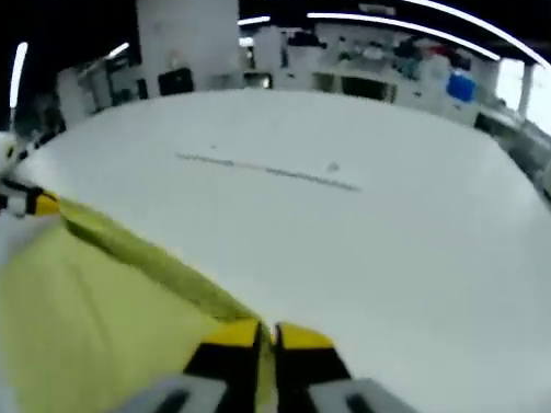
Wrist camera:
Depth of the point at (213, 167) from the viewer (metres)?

0.31 m

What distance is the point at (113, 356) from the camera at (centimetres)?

10 cm

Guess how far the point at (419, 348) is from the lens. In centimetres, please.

10 cm

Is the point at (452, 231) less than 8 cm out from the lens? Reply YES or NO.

NO

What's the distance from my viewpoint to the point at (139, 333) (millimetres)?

122 mm

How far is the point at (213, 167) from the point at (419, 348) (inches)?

12 in

